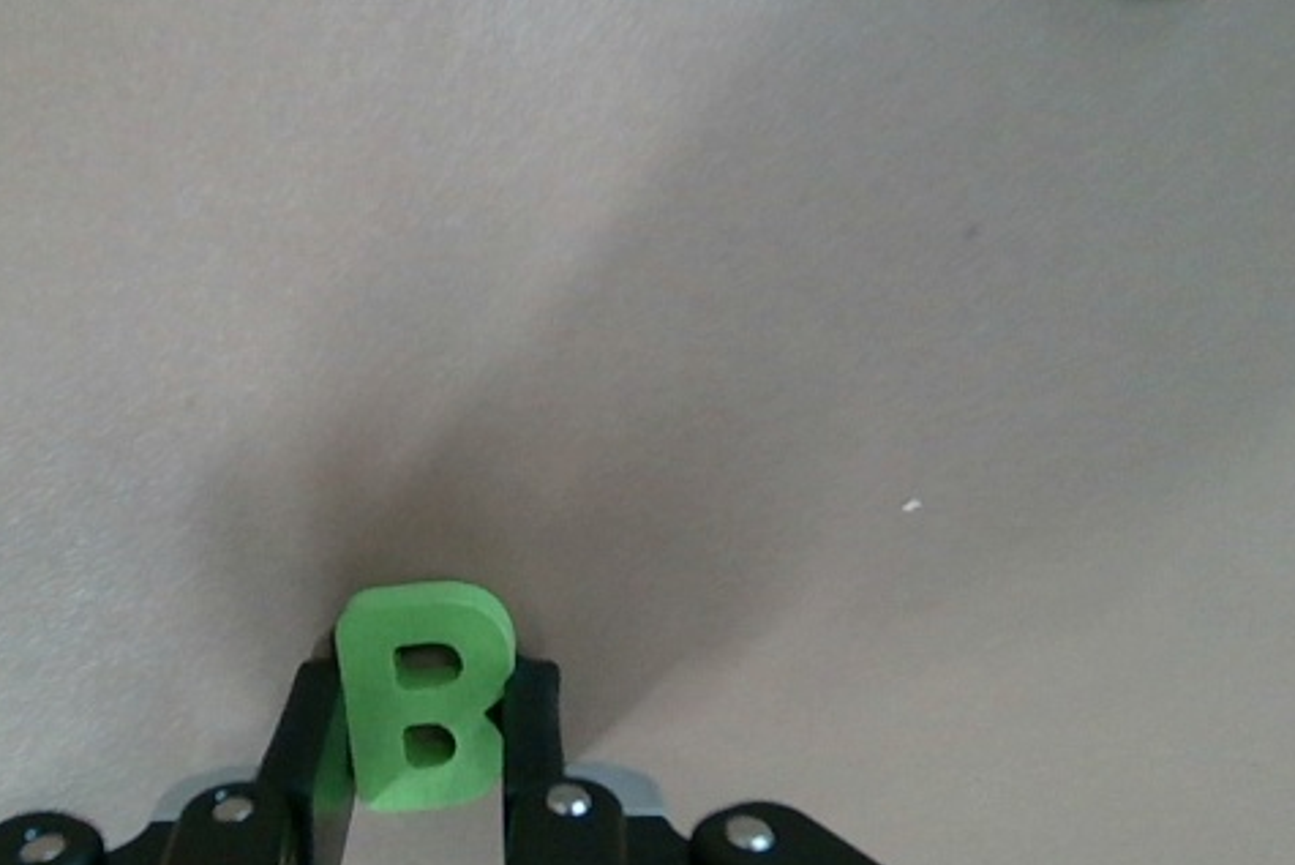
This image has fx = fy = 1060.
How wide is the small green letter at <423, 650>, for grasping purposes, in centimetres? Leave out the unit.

2.2

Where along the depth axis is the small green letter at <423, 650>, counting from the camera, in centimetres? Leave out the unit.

15.3

